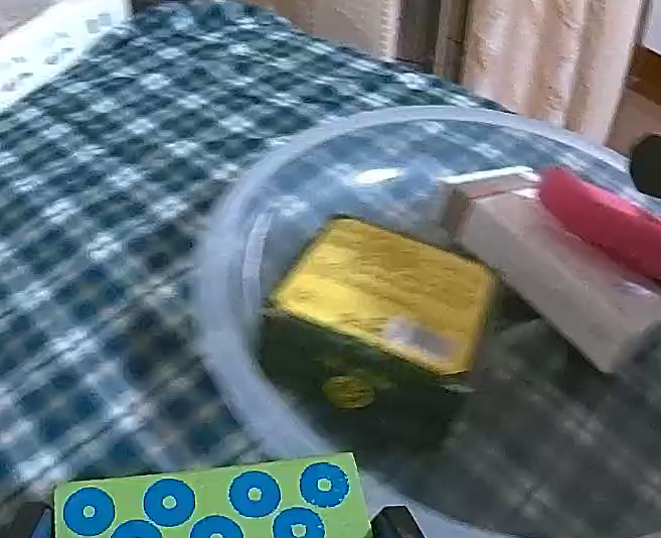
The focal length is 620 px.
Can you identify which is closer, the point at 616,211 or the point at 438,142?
the point at 616,211

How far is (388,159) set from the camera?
1.009 ft

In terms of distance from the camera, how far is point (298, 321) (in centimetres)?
17.9

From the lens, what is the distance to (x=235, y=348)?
0.18 meters

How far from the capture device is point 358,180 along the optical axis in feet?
0.96

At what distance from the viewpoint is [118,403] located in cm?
20.2

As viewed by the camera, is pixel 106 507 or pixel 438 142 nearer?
pixel 106 507

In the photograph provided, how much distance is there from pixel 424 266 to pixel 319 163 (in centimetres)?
8.8

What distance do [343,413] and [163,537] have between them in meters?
0.10

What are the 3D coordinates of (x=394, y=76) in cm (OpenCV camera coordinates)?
(4.5, -12.5, 39.0)

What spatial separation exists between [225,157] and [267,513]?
235 millimetres

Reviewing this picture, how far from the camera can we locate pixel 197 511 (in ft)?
0.34

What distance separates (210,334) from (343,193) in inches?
4.71

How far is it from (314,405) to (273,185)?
0.10 meters

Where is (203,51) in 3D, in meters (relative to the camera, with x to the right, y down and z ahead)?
(-0.084, -0.156, 0.418)

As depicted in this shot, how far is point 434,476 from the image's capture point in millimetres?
191

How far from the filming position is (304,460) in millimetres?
116

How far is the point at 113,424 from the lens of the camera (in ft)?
0.64

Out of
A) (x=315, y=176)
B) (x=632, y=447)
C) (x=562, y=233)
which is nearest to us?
(x=632, y=447)

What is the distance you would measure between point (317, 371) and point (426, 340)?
3.4 centimetres

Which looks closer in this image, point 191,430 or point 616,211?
point 191,430

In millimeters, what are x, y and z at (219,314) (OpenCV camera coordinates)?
(-35, 14, 194)

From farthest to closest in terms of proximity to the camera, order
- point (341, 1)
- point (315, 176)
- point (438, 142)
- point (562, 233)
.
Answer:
1. point (341, 1)
2. point (438, 142)
3. point (315, 176)
4. point (562, 233)
